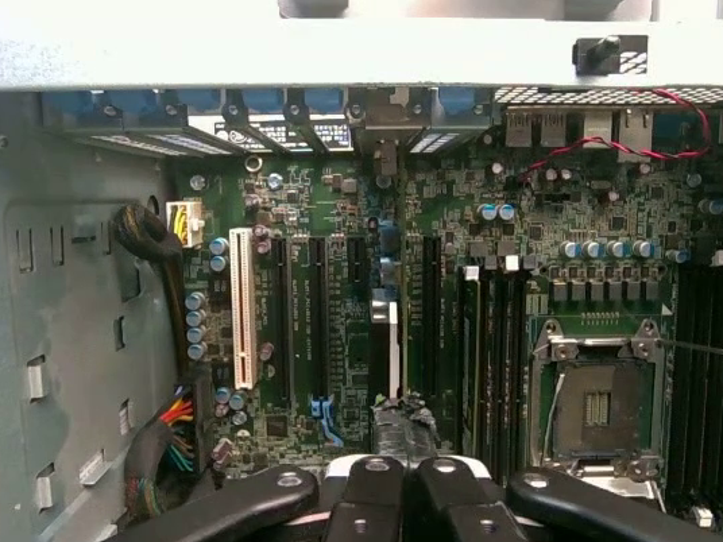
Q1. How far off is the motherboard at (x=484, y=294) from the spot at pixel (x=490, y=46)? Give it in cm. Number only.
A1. 17.4

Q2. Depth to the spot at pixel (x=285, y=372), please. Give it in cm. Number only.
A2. 29.3

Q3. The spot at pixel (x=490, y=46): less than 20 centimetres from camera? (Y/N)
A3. Y

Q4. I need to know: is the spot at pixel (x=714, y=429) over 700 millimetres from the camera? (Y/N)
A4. N

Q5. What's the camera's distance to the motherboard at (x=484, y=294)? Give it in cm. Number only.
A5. 28.8

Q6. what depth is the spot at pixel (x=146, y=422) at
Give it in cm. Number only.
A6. 26.1

